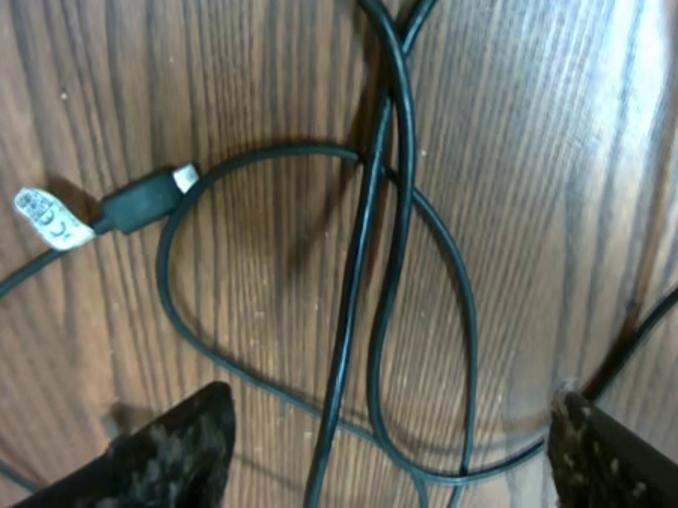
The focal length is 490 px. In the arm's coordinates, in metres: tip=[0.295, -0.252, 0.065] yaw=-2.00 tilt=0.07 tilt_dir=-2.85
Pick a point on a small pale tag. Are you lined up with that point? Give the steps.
Small pale tag: at (64, 231)
Spot straight below the gripper: (386, 238)
Gap right in the image ≈ -0.091 m
Gap up in the image ≈ 0.010 m
Image right, in the arm's axes = (cos(yaw), sin(yaw)) = (cos(-2.00), sin(-2.00)) = (-0.416, -0.909)
Image up, in the arm's axes = (-sin(yaw), cos(yaw)) = (0.909, -0.416)
Move = gap right * image right + gap up * image up = -0.091 * (-0.416, -0.909) + 0.010 * (0.909, -0.416) = (0.047, 0.079) m
Target = tip + move = (0.295, -0.252) + (0.047, 0.079) = (0.342, -0.173) m
Length of the move = sqrt(0.047^2 + 0.079^2) = 0.092 m
Lined up (within 0.02 m)? 0.092 >= 0.02, so no
